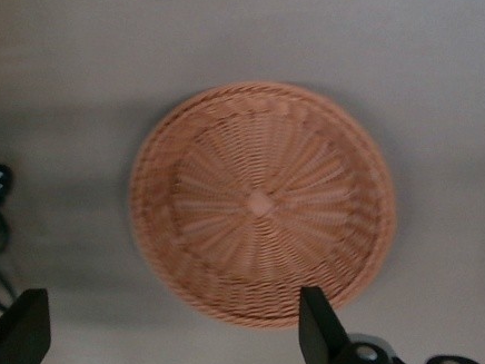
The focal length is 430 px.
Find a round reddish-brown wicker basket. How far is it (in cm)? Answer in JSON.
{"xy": [261, 199], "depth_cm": 51.9}
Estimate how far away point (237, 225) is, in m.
0.533
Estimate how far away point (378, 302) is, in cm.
54.8
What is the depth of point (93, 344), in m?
0.629
